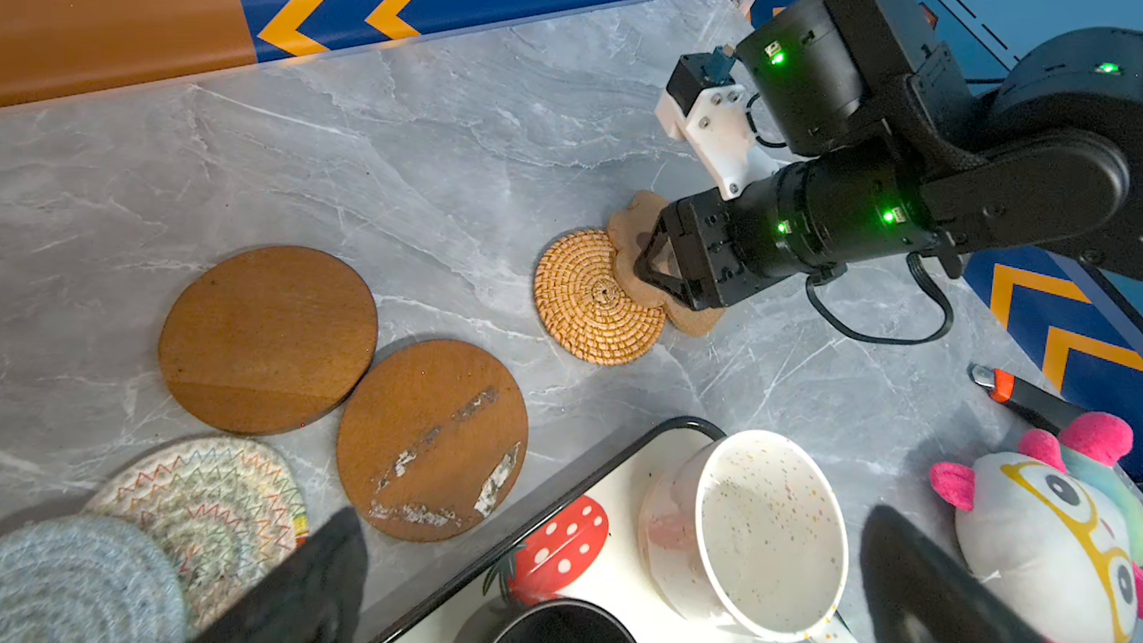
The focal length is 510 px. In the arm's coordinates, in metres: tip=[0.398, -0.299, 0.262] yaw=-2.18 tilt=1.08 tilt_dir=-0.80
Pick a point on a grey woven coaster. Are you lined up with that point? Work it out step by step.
Grey woven coaster: at (39, 613)
Spot straight below the gripper: (469, 584)
Error right in the picture: about -0.182 m
Error up in the picture: about -0.011 m
Picture right, in the arm's axes = (cos(yaw), sin(yaw)) = (cos(-2.18), sin(-2.18)) = (-0.572, -0.820)
Picture up, in the arm's axes = (-sin(yaw), cos(yaw)) = (0.820, -0.572)
Move = error right * picture right + error up * picture up = -0.182 * (-0.572, -0.820) + (-0.011) * (0.820, -0.572) = (0.095, 0.156) m
New position = tip + move = (0.398, -0.299) + (0.095, 0.156) = (0.493, -0.143) m
Distance to move = sqrt(0.095^2 + 0.156^2) = 0.183 m
Lined up (within 0.02 m)? 0.183 >= 0.02, so no
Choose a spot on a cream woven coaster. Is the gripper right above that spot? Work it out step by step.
Cream woven coaster: at (213, 503)
Spot straight below the gripper: (469, 584)
Error right in the picture: about -0.133 m
Error up in the picture: about 0.033 m
Picture right, in the arm's axes = (cos(yaw), sin(yaw)) = (cos(-2.18), sin(-2.18)) = (-0.572, -0.820)
Picture up, in the arm's axes = (-sin(yaw), cos(yaw)) = (0.820, -0.572)
Move = error right * picture right + error up * picture up = -0.133 * (-0.572, -0.820) + 0.033 * (0.820, -0.572) = (0.103, 0.090) m
New position = tip + move = (0.398, -0.299) + (0.103, 0.090) = (0.501, -0.209) m
Distance to move = sqrt(0.103^2 + 0.090^2) = 0.137 m
Lined up (within 0.02 m)? 0.137 >= 0.02, so no
